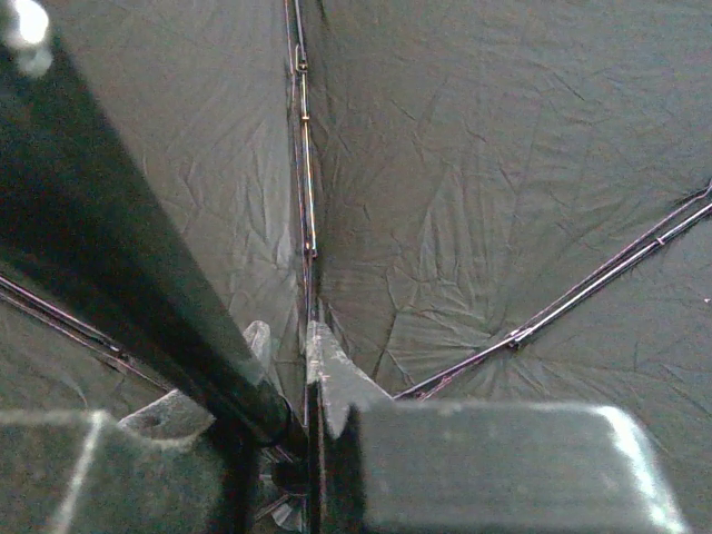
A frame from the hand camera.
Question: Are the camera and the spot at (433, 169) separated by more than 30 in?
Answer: No.

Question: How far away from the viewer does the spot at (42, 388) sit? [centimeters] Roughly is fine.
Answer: Around 23 cm.

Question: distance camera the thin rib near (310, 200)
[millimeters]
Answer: Around 270 mm.

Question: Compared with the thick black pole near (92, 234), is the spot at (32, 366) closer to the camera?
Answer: No.

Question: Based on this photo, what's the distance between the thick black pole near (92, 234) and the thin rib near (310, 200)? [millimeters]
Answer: Around 234 mm.

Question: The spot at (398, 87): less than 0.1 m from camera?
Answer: No.

